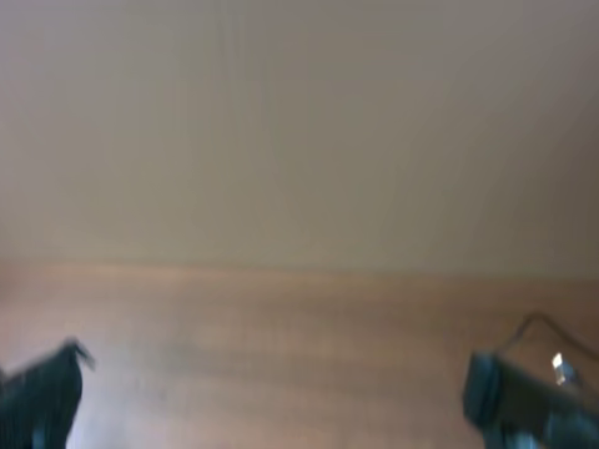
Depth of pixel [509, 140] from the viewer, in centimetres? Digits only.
54.8
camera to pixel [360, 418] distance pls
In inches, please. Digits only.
20.2
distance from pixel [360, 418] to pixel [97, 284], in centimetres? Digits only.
55.0
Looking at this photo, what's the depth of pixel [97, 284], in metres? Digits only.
0.769
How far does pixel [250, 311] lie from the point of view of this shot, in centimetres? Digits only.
67.8
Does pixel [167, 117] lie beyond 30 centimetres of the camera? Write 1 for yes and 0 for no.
1
